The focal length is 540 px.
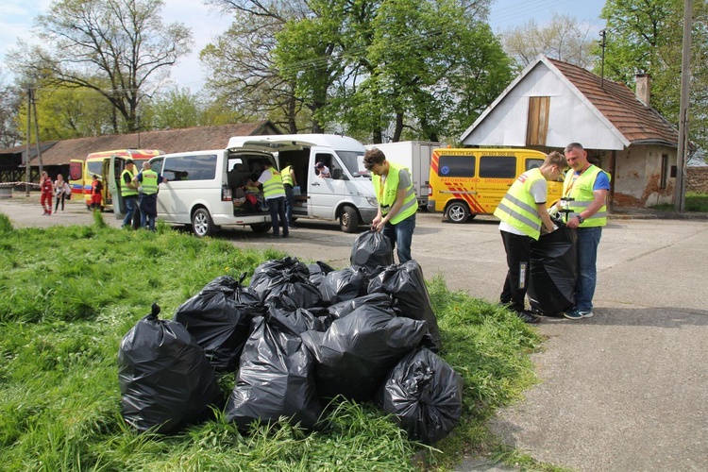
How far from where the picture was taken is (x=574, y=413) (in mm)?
3426

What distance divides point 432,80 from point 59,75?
3844 cm

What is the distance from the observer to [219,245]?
775cm

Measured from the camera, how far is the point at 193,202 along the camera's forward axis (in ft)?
38.2

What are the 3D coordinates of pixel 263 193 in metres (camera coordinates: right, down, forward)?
(-1.93, -0.92, 11.62)

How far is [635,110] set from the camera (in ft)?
72.2

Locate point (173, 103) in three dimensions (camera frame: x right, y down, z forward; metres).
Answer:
(-18.60, -13.65, 55.81)

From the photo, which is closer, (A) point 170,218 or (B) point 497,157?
(A) point 170,218

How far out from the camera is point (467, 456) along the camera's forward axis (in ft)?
9.77

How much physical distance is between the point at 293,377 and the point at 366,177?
34.7ft

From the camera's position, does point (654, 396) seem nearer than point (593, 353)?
Yes

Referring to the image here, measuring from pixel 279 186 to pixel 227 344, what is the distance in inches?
322

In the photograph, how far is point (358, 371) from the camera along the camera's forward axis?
3070 millimetres

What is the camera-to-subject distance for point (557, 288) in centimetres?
530

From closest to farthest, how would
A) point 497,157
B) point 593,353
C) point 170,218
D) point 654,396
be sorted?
1. point 654,396
2. point 593,353
3. point 170,218
4. point 497,157

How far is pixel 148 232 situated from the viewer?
9664 mm

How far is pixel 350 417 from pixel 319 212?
35.9 ft

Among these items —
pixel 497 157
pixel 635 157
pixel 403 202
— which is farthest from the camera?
pixel 635 157

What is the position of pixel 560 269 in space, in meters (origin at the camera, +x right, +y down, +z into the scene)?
(2.02, 0.33, 5.30)

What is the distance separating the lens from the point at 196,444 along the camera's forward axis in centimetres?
272

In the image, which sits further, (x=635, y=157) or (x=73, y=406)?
(x=635, y=157)

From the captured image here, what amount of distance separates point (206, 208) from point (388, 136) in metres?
22.0

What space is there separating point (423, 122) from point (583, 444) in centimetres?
2743
